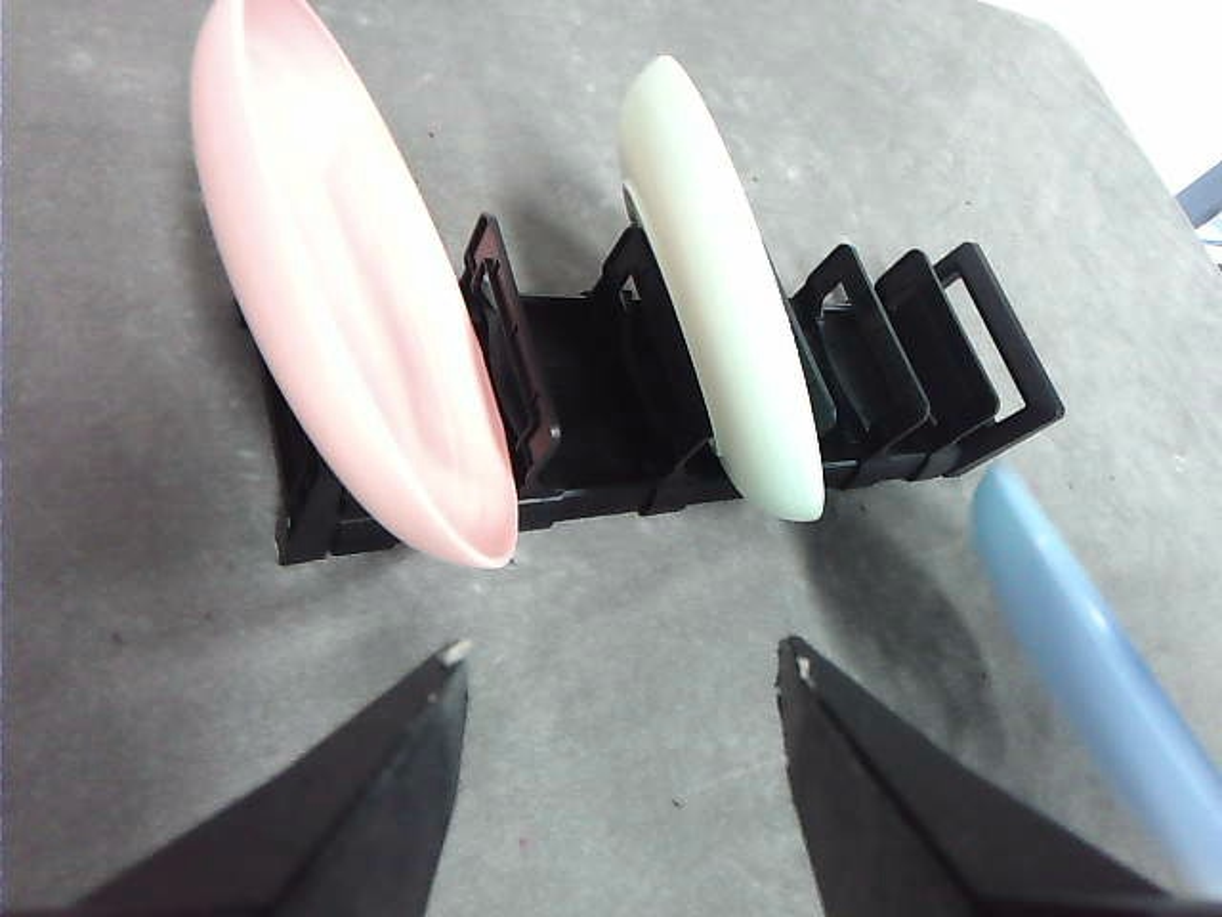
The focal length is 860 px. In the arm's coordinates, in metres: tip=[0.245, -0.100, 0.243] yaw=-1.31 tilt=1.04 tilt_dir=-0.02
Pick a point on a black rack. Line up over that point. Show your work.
Black rack: at (596, 386)
Going straight down, the gripper lands at: (351, 904)
Gap right in the image ~ 0.072 m
Gap up in the image ~ 0.225 m
Image right, in the arm's axes = (cos(yaw), sin(yaw)) = (cos(-1.31), sin(-1.31)) = (0.258, -0.966)
Image up, in the arm's axes = (-sin(yaw), cos(yaw)) = (0.966, 0.258)
Move = gap right * image right + gap up * image up = 0.072 * (0.258, -0.966) + 0.225 * (0.966, 0.258) = (0.236, -0.012) m
New position = tip + move = (0.245, -0.100) + (0.236, -0.012) = (0.481, -0.112) m
Length of the move = sqrt(0.236**2 + (-0.012)**2) = 0.236 m
Already lined up (within 0.02 m)? 0.236 >= 0.02, so no
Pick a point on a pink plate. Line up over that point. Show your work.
Pink plate: at (337, 266)
Going straight down, the gripper lands at: (351, 904)
Gap right in the image ~ -0.054 m
Gap up in the image ~ 0.182 m
Image right, in the arm's axes = (cos(yaw), sin(yaw)) = (cos(-1.31), sin(-1.31)) = (0.258, -0.966)
Image up, in the arm's axes = (-sin(yaw), cos(yaw)) = (0.966, 0.258)
Move = gap right * image right + gap up * image up = -0.054 * (0.258, -0.966) + 0.182 * (0.966, 0.258) = (0.162, 0.099) m
New position = tip + move = (0.245, -0.100) + (0.162, 0.099) = (0.407, -0.001) m
Length of the move = sqrt(0.162**2 + 0.099**2) = 0.190 m
Already lined up (within 0.02 m)? 0.190 >= 0.02, so no
